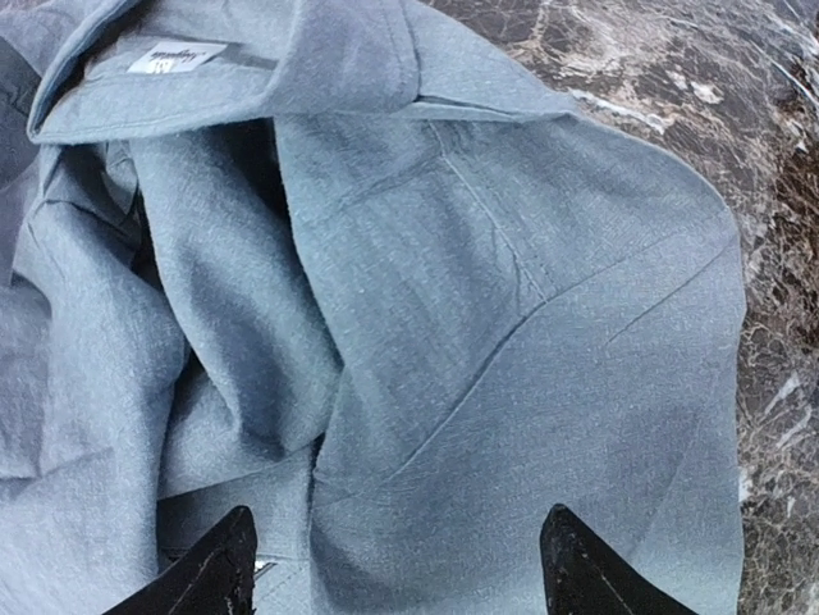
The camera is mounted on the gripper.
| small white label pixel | (173, 54) |
